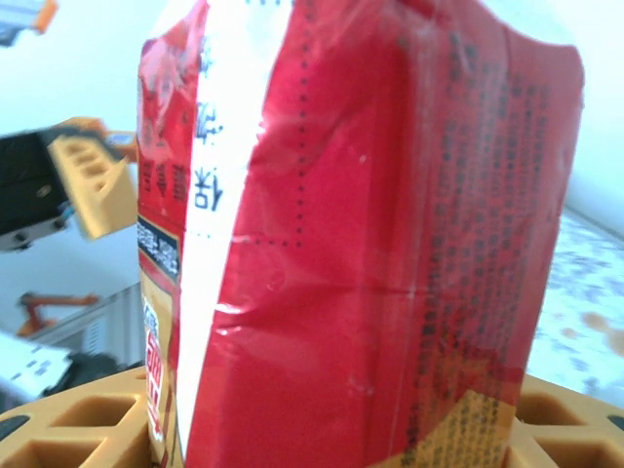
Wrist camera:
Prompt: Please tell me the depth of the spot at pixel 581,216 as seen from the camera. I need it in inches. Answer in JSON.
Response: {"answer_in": 25.3}

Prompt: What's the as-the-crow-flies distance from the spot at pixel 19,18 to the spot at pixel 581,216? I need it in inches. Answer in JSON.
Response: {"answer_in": 35.4}

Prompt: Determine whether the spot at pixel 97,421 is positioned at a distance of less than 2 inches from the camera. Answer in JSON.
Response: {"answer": false}

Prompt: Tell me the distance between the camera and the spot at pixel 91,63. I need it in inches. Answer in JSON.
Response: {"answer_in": 22.7}

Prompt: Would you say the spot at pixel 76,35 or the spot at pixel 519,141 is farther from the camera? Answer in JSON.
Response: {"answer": "spot at pixel 76,35"}

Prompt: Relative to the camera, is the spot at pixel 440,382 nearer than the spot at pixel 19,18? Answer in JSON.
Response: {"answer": true}

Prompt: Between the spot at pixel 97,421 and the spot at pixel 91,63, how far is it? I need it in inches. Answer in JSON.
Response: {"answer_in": 25.8}

